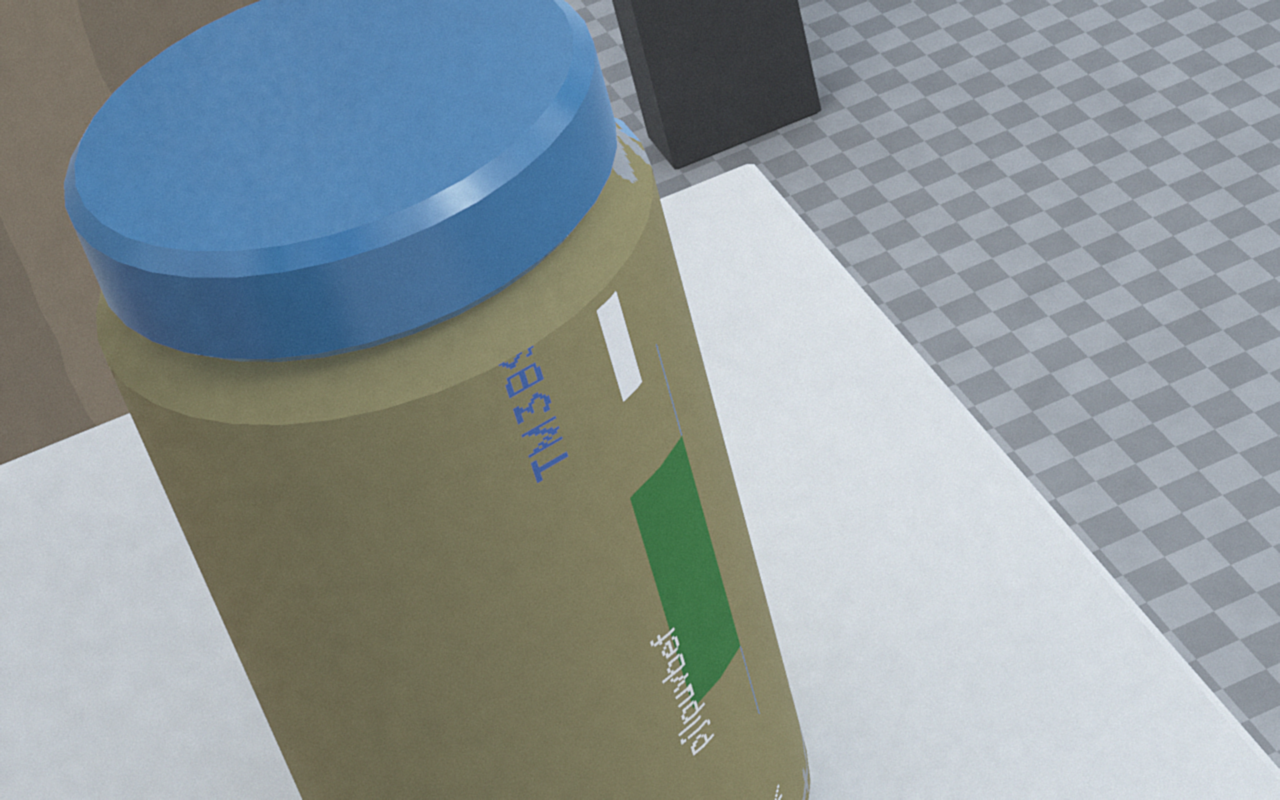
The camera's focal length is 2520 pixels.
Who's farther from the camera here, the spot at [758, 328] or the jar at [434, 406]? The spot at [758, 328].
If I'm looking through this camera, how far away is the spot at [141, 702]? About 409 mm.
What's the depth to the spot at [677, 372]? About 299 mm.
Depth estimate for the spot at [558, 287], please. About 278 mm.
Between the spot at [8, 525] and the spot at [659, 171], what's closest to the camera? The spot at [8, 525].
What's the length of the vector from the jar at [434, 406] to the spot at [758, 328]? About 183 mm.
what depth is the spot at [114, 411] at About 743 mm.
